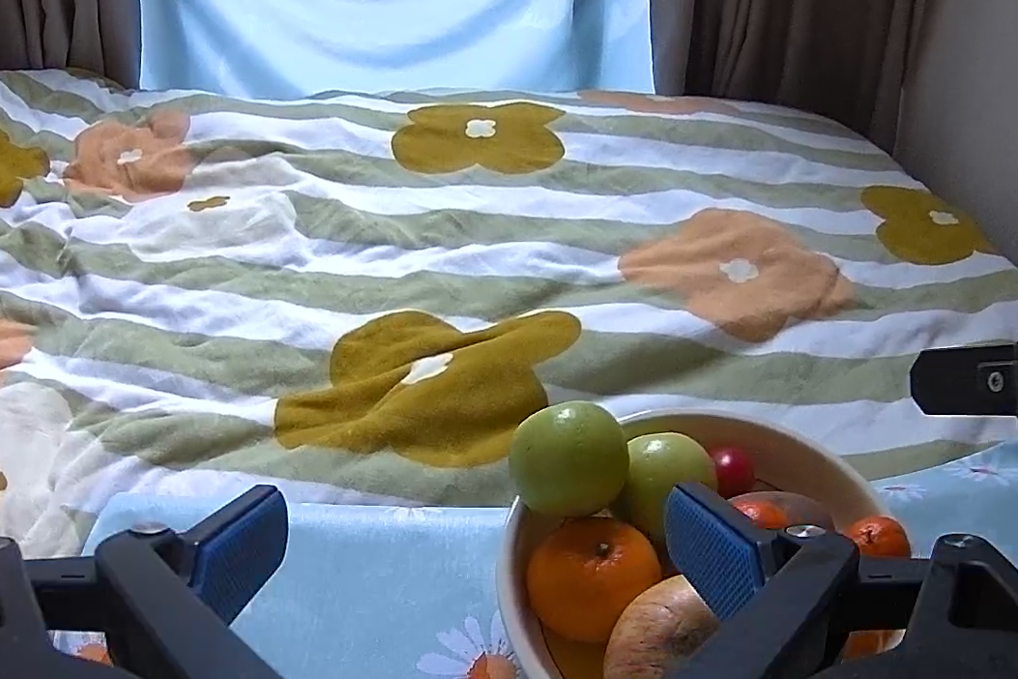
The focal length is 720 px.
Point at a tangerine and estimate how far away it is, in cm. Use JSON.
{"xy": [592, 567], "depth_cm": 28.8}
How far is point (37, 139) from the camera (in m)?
1.099
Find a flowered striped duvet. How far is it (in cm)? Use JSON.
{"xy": [39, 296], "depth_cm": 83.8}
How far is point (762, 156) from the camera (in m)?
1.107
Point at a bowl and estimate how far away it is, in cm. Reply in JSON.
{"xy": [785, 449], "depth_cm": 36.0}
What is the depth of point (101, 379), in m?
0.720
